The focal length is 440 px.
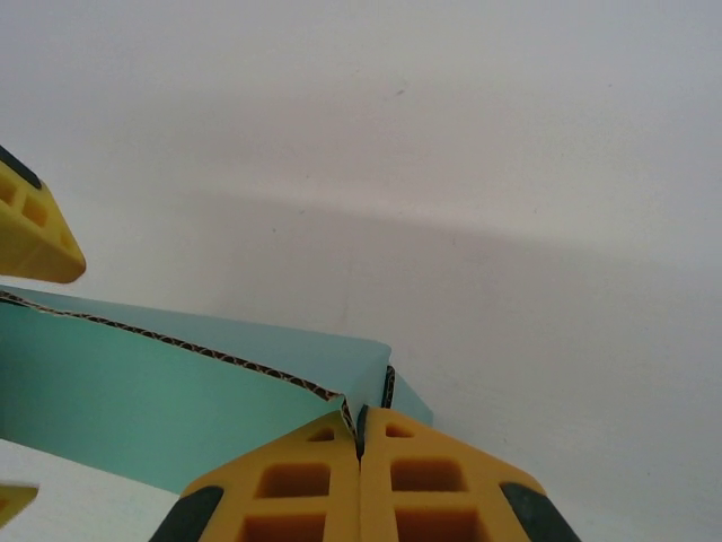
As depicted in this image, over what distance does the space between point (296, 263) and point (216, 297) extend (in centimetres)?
4.9

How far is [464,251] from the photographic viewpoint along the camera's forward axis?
22.0cm

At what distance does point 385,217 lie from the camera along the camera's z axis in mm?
239

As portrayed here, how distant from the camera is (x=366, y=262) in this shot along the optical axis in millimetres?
231

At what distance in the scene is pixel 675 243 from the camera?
196mm

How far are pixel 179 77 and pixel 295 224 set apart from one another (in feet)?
0.579

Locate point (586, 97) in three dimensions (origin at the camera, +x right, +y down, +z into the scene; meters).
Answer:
(0.121, -0.093, 0.237)

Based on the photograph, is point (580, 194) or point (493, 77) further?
point (493, 77)

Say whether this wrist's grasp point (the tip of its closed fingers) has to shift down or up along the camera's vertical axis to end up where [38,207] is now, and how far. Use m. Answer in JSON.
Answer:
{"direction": "up", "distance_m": 0.057}

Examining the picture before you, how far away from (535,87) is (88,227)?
295 mm

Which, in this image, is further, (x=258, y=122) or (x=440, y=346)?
(x=258, y=122)

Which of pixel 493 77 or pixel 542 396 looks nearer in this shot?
pixel 542 396

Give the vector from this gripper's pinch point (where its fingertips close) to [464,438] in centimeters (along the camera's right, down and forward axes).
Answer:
(4.2, 3.6, 9.3)

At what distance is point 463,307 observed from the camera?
0.209 m

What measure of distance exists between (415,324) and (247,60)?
0.237m

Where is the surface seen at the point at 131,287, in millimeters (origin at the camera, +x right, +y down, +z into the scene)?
(-139, 10, 263)

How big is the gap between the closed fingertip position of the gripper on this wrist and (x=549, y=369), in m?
0.124

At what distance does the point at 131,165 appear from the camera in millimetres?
307

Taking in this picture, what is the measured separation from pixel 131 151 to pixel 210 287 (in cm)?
13.9

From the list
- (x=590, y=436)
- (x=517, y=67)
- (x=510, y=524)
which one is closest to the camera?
(x=510, y=524)

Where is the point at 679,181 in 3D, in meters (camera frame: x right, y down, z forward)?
(0.150, -0.042, 0.206)

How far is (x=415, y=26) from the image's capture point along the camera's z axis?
0.291m

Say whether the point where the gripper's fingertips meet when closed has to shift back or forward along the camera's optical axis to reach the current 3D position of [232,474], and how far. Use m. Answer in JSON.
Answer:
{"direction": "back", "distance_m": 0.027}

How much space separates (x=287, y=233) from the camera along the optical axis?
0.251 meters

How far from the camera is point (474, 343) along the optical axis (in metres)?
0.201

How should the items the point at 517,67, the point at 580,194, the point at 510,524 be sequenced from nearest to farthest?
the point at 510,524
the point at 580,194
the point at 517,67

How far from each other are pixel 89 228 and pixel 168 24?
19.4 cm
